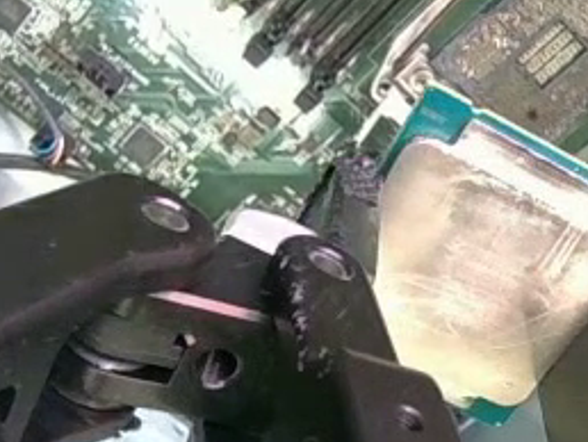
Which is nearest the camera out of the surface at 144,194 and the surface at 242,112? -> The surface at 144,194 is the nearer one.
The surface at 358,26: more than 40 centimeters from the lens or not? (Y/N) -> N
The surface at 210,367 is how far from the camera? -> It's 11.4 centimeters away.
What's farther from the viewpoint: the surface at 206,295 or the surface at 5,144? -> the surface at 5,144
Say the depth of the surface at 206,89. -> About 31.3 centimeters from the camera.
